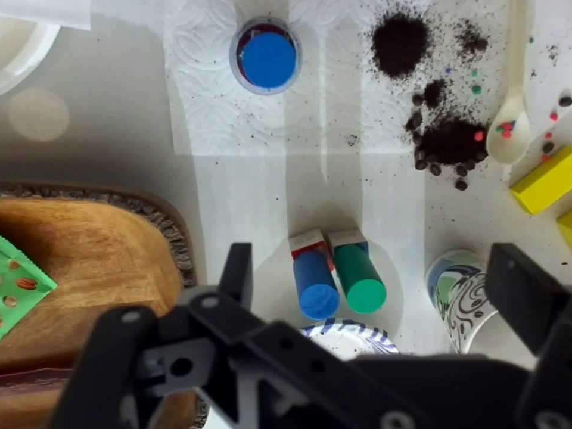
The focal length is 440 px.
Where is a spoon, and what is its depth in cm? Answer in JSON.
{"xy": [506, 149], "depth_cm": 36.8}
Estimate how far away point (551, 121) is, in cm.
36.8
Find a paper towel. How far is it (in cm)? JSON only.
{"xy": [342, 112], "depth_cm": 35.3}
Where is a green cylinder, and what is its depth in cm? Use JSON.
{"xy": [363, 288], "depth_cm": 30.7}
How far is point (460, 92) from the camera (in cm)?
35.5
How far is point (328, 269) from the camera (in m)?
0.33
